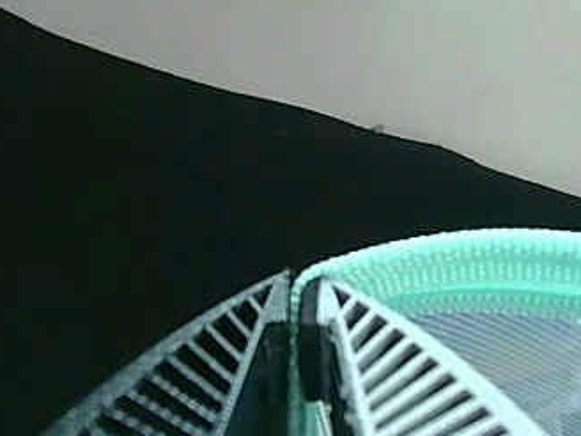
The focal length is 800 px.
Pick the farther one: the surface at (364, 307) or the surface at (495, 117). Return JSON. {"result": "surface at (495, 117)"}
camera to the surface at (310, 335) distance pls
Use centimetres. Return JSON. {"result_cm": 12.8}
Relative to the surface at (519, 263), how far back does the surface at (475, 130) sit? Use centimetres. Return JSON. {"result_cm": 46.2}
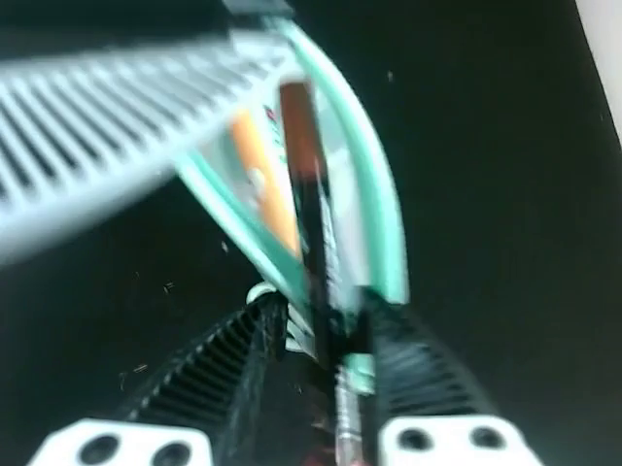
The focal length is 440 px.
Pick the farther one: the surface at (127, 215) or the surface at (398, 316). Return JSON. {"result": "surface at (127, 215)"}
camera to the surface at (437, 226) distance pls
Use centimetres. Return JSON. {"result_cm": 32.5}
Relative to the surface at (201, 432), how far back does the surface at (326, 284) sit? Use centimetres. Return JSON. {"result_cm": 4.6}
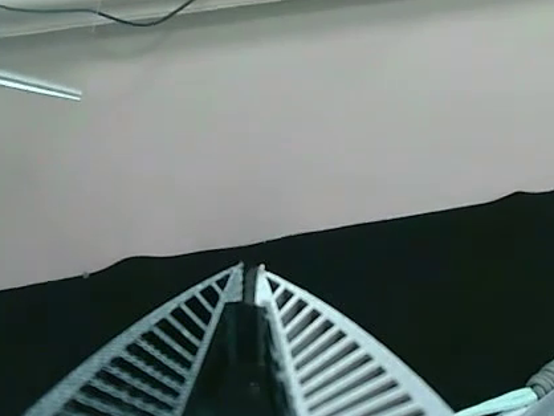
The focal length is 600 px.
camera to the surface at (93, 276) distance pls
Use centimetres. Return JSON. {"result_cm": 60.4}
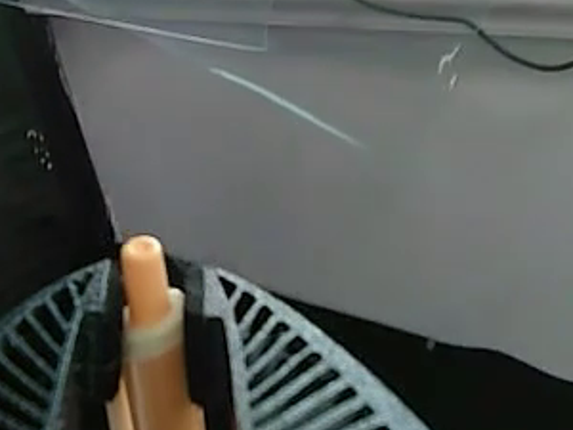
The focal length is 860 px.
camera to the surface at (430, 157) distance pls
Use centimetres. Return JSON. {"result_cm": 51.9}
